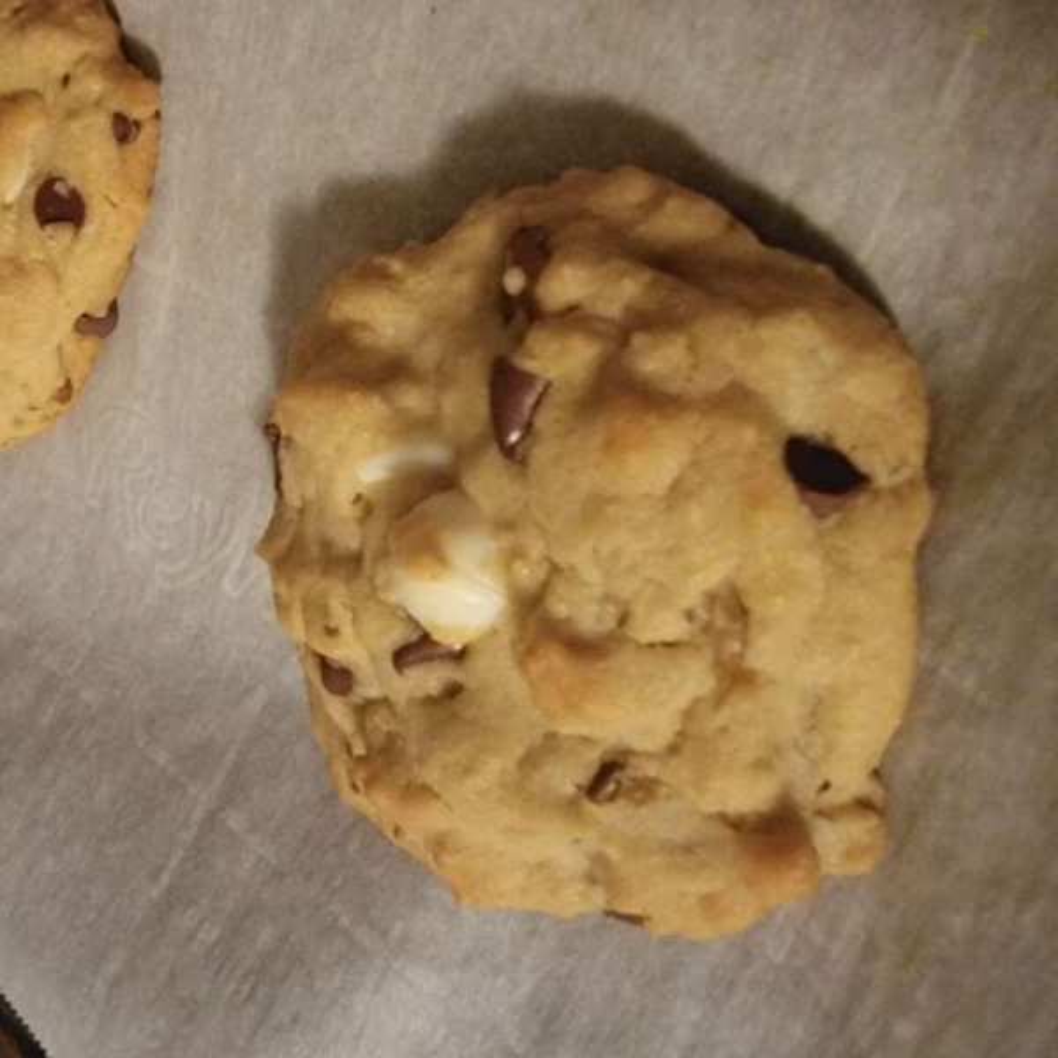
Test: the cookie located at column 603, row 554 width greater than 3 centimeters?
Answer: Yes
Give me the depth of the chocolate chip located at column 514, row 404. Measure in cm.
Answer: 21.0 centimeters
What's the range from the camera to the cookie located at column 603, row 554 in cm?
Answer: 20.7 centimeters
What's the length of the vector from the cookie located at column 603, row 554 to the chocolate chip located at column 514, row 404 in cm?
Answer: 1.7 centimeters
